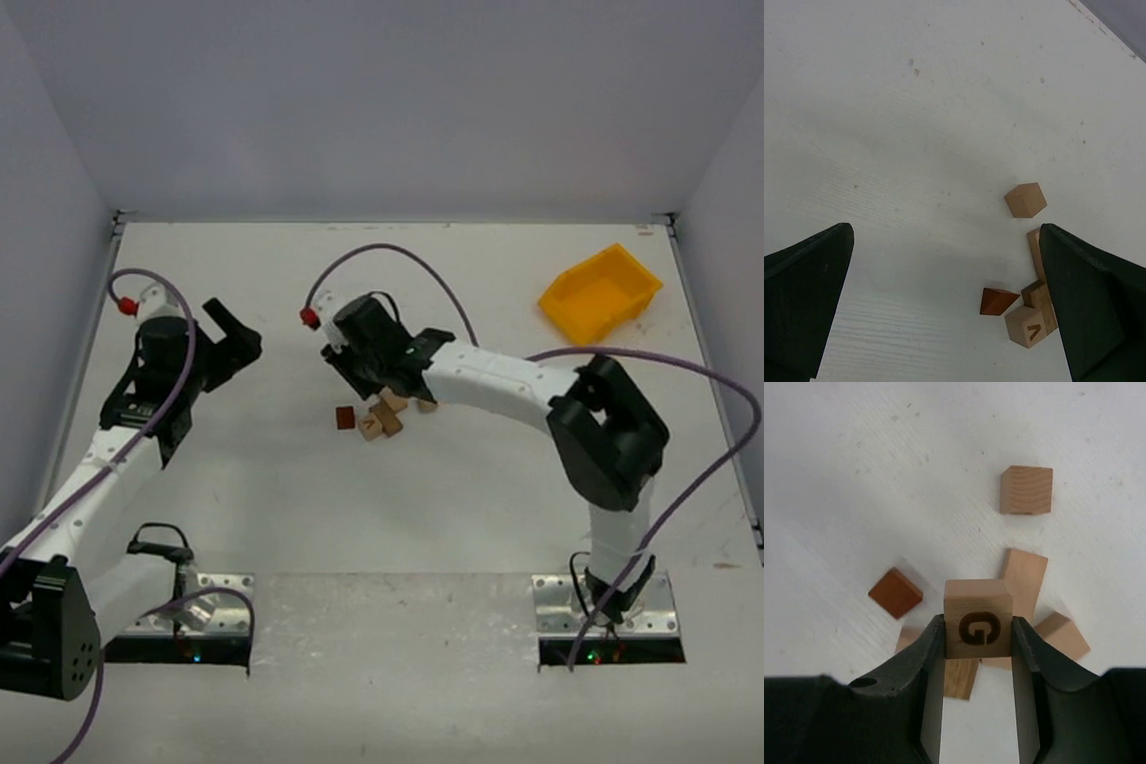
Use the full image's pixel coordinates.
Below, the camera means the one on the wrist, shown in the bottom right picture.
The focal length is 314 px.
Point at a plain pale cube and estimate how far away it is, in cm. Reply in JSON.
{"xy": [1026, 490], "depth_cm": 19.8}
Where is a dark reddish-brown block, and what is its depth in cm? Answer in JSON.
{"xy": [895, 593], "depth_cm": 19.2}
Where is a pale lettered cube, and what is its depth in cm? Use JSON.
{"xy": [978, 619], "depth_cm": 13.2}
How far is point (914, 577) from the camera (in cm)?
20.2
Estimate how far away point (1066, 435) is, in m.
0.204
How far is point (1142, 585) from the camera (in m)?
0.227
